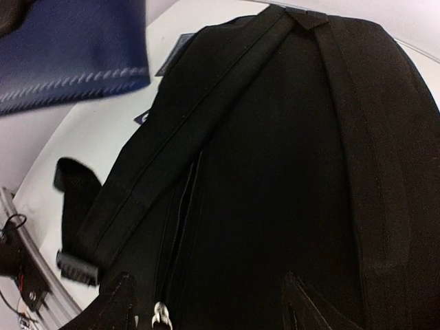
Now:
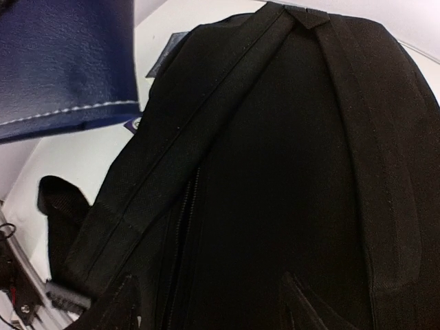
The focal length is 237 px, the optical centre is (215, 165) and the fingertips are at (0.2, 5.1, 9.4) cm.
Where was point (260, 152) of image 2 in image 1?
[257, 140]
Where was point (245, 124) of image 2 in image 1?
[244, 114]
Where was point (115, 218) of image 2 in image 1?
[124, 193]
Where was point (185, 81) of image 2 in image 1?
[191, 76]
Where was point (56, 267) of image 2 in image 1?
[68, 239]
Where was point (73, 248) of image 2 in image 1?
[85, 221]
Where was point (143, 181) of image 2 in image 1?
[150, 162]
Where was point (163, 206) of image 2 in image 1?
[167, 183]
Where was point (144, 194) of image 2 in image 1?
[150, 173]
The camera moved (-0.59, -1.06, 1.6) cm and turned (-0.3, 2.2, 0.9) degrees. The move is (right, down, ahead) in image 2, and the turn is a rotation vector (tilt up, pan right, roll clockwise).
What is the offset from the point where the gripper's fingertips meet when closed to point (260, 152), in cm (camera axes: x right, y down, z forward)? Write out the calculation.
Match in image 1: (257, 140)
Lens distortion: small
Without the rotation = (257, 140) rotated by (0.3, -2.2, -0.9) degrees = (247, 138)
Shift in y = 138 - 152 = -14 px
Pixels from centre = 138 - 165 = -27 px
Depth = (focal length * move down - pixels from centre * move ahead) / shift = (237 * (-1.06) - (-27) * 1.6) / (-14) = (-251.22 - (-43.2)) / (-14) = -208.02 / (-14) = 14.9 cm
Right of the camera = (x - centre x) * depth / focal length = (260 - 215) * 14.9 / 237 = 2.8 cm
Down from the camera = (y - centre y) * depth / focal length = (152 - 165) * 14.9 / 237 = -0.8 cm
From the fingertips = (right, down, depth) - fingertips = (2.8, -0.8, 14.9) - (0.2, 5.1, 9.4) = (2.6, -5.9, 5.5) cm
Between the fingers? no
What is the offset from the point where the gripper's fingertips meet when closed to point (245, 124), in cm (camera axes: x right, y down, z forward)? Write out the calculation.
Match in image 1: (244, 114)
Lens distortion: small
Without the rotation = (244, 114) rotated by (0.3, -2.2, -0.9) degrees = (234, 113)
Shift in x = 234 - 245 = -11 px
Pixels from centre = 234 - 215 = 19 px
Depth = (focal length * move right - pixels from centre * move ahead) / shift = (237 * (-0.59) - 19 * 1.6) / (-11) = (-139.83 - 30.4) / (-11) = -170.23 / (-11) = 15.5 cm
Right of the camera = (x - centre x) * depth / focal length = (245 - 215) * 15.5 / 237 = 2.0 cm
Down from the camera = (y - centre y) * depth / focal length = (124 - 165) * 15.5 / 237 = -2.7 cm
From the fingertips = (right, down, depth) - fingertips = (2.0, -2.7, 15.5) - (0.2, 5.1, 9.4) = (1.8, -7.8, 6.1) cm
Between the fingers? no
